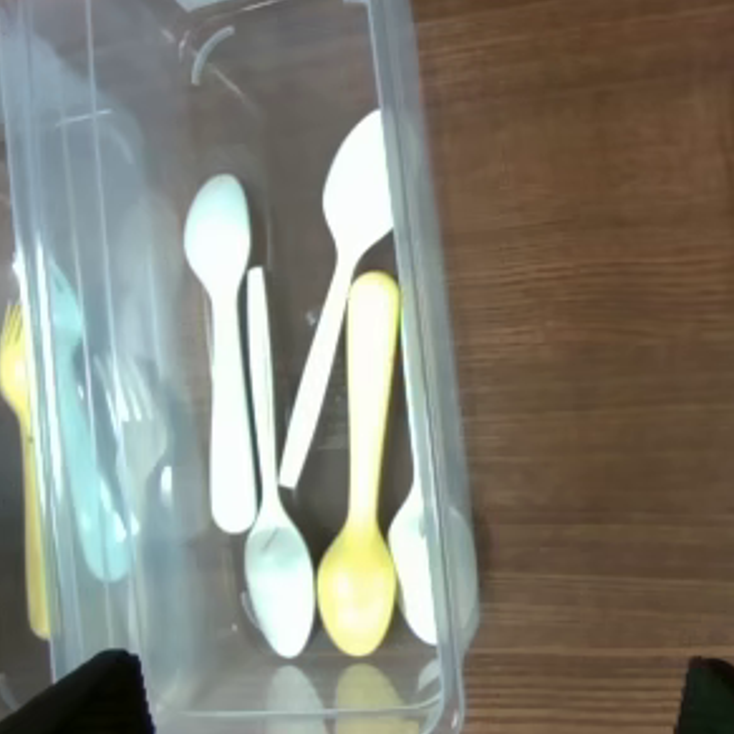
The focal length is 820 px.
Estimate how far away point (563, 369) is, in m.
0.338
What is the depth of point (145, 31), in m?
0.360
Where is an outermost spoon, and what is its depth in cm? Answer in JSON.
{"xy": [276, 546], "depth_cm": 35.2}
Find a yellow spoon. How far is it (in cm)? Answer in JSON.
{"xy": [354, 571], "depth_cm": 33.8}
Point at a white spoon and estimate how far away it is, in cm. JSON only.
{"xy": [220, 215], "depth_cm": 36.8}
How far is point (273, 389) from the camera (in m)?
0.362
